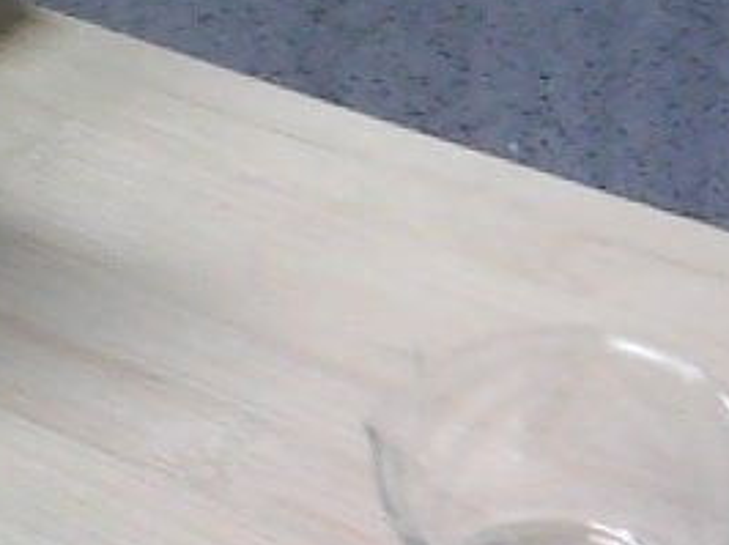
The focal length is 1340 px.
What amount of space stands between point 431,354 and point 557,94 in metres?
0.13

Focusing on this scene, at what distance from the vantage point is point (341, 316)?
0.912 ft

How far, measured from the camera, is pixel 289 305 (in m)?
0.28

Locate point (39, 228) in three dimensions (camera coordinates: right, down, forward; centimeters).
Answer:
(-7.1, -0.9, 30.6)

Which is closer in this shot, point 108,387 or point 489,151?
point 108,387

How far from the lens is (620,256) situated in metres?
0.29

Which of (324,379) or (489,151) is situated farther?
(489,151)

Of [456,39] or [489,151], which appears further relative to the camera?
[456,39]

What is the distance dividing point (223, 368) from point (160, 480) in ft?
0.10

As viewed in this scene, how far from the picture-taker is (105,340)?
276mm

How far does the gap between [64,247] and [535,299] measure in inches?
4.05

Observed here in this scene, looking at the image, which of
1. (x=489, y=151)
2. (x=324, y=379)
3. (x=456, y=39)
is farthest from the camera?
(x=456, y=39)

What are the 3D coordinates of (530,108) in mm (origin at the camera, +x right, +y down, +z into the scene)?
(45, -45, 365)

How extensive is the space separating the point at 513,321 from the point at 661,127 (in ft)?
0.35

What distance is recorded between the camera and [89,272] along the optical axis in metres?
0.29

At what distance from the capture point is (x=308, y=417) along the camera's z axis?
25.6 cm

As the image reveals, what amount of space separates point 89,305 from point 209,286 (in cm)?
2.4

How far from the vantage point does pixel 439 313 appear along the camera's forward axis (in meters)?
0.28

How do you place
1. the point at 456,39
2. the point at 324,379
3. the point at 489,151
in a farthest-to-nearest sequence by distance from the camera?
the point at 456,39, the point at 489,151, the point at 324,379

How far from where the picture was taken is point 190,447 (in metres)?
0.25

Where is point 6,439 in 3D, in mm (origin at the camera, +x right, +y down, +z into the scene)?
(-66, 31, 257)

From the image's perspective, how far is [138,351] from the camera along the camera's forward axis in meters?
0.27

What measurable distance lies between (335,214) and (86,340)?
6.2cm
